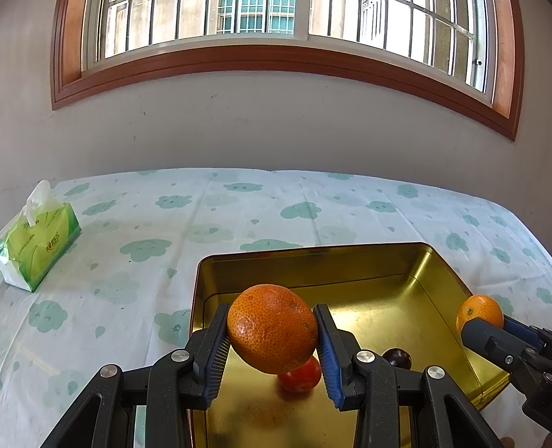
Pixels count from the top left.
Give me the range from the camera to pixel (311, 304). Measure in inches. 8.6 in
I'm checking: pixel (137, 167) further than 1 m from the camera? no
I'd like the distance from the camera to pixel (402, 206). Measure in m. 0.418 m
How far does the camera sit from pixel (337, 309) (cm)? 21.4 cm
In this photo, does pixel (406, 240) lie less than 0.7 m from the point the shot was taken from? yes
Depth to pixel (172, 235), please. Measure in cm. 30.0 cm
